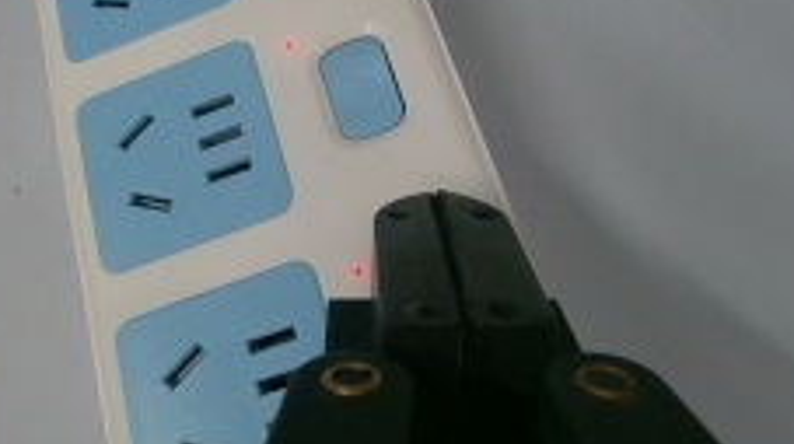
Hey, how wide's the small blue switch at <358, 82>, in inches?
0.4 inches.

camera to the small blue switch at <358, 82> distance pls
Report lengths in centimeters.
12.5 centimeters.

